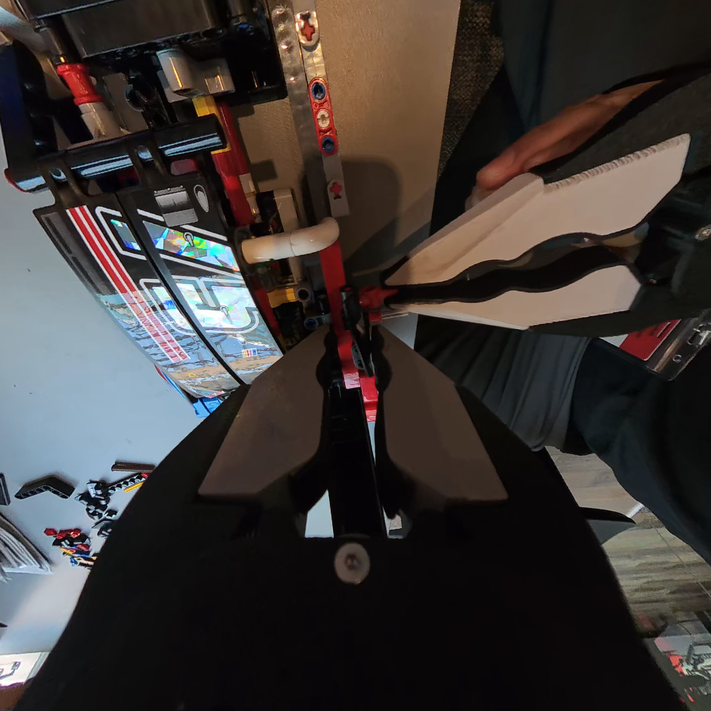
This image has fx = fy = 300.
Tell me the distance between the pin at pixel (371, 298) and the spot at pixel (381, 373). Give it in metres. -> 0.037 metres.
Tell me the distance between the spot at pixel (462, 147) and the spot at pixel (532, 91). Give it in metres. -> 0.084 metres.
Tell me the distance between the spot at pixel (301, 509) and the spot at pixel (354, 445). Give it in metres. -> 0.069 metres.
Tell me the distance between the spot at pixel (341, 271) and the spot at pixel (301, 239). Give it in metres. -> 0.025 metres.
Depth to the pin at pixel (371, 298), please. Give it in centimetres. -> 12.8 centimetres.
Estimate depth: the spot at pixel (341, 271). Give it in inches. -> 4.6 inches.
